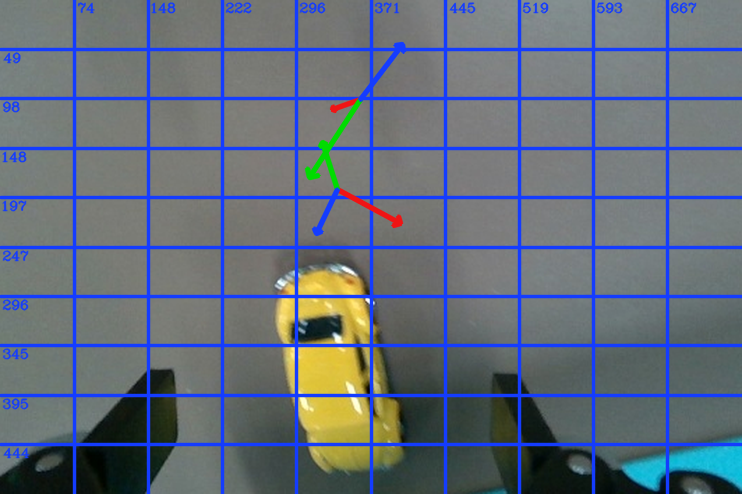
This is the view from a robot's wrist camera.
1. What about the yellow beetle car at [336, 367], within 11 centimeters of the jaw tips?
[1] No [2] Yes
2
